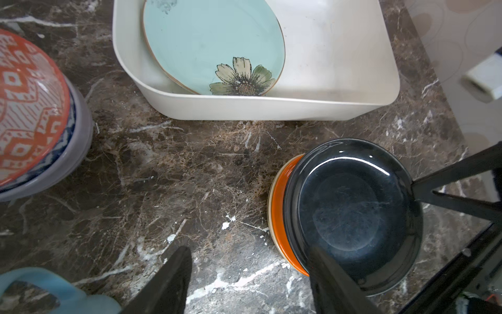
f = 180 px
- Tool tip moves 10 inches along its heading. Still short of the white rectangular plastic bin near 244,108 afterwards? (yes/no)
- No.
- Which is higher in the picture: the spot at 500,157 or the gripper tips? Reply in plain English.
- In the picture, the spot at 500,157 appears higher than the gripper tips.
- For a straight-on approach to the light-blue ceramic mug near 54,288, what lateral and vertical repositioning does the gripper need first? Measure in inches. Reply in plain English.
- Lining up the fingers on the light-blue ceramic mug near 54,288 means moving them 6.1 inches left and 2.5 inches down.
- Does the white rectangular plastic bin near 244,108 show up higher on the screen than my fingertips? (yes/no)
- Yes.
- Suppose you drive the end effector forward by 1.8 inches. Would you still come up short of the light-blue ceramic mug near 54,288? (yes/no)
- No.
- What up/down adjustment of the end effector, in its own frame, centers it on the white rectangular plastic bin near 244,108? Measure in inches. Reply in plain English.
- The TCP, moving up or down in the tool frame to center on the white rectangular plastic bin near 244,108, needs to go 1.7 inches up.
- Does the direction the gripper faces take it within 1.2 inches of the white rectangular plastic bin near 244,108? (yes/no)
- No.
